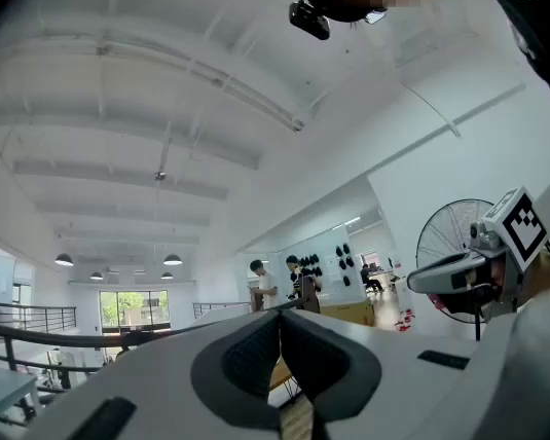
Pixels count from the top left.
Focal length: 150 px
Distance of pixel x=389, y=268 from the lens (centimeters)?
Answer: 544 cm
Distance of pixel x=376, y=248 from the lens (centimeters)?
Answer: 598 cm
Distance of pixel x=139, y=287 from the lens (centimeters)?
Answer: 432 cm
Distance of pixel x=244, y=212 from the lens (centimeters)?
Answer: 328 cm
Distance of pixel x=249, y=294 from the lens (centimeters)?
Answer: 382 cm
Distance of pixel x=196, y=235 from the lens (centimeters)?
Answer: 562 cm
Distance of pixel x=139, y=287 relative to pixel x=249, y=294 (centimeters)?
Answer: 438 cm
